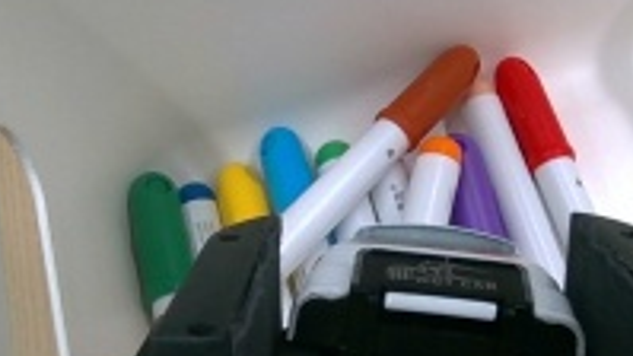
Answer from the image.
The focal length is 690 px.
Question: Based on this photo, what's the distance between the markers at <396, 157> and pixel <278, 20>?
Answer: 5.8 centimetres.

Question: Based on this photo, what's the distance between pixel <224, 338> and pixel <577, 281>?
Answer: 5.4 centimetres.

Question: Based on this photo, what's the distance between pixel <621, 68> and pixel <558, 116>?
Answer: 3.4 centimetres.

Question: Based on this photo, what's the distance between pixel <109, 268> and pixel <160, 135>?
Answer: 5.2 centimetres.

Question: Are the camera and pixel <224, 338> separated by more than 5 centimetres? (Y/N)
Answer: Y.

